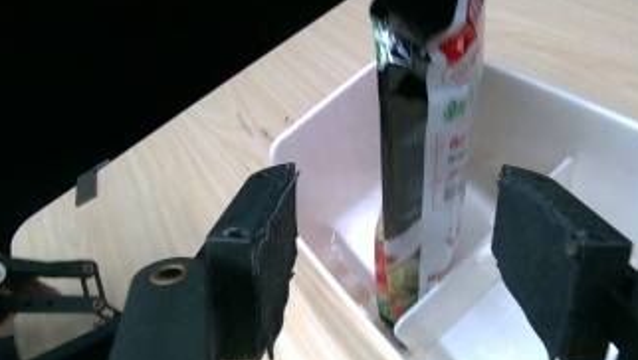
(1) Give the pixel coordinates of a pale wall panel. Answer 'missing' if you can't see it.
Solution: missing
(2) how about the spot at (x=587, y=4), is it farther than 20 cm from the camera
Solution: Yep.
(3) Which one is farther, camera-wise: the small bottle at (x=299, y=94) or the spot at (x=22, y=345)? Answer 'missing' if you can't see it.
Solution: missing
(4) I wonder if the spot at (x=294, y=78) is further away from the camera than the spot at (x=316, y=351).
Solution: Yep.
